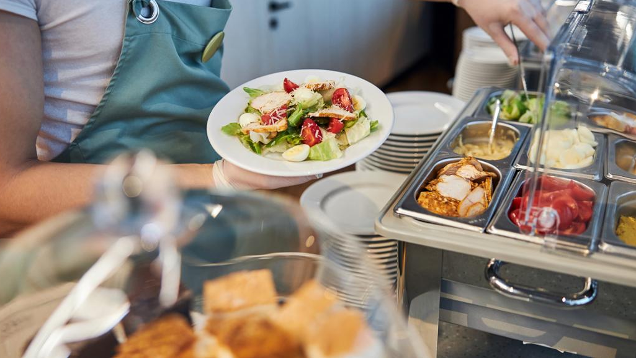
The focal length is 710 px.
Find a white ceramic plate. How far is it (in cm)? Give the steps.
Location: (276, 161)
Endpoints: (208, 134), (392, 115)
Apparent size = sqrt((392 - 208)**2 + (134 - 115)**2) = 185 px
Real size ~ 26.0 cm
Depth = focal length * real size / apparent size = 710 * 26.0 / 185 = 99.8 cm
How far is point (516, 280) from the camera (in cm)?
100.6
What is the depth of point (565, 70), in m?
0.97
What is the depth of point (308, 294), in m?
0.65
